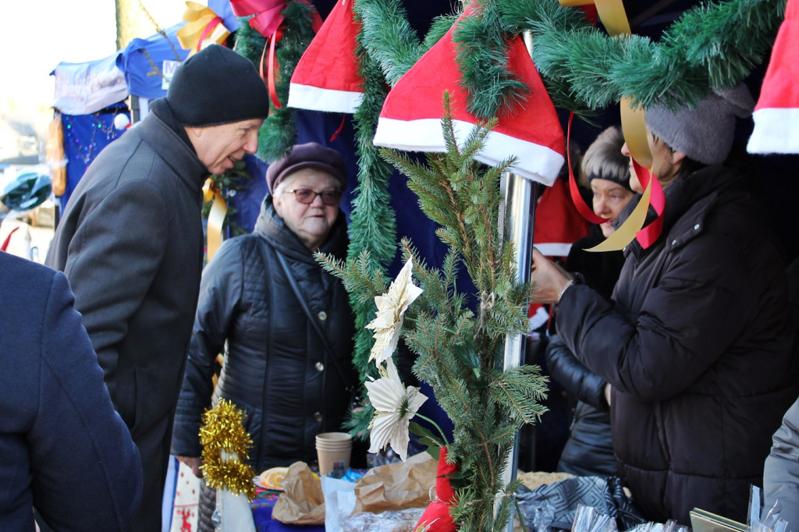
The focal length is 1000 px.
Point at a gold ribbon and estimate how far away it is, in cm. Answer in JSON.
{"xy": [214, 217], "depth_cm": 321.8}
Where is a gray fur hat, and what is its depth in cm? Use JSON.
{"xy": [703, 125], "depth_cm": 193.3}
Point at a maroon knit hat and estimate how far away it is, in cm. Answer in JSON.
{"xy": [307, 161], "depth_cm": 264.5}
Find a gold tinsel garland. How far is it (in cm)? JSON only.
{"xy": [231, 444], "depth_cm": 216.5}
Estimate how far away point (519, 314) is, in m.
1.550
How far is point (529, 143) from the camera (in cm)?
165.2
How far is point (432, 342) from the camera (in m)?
1.573
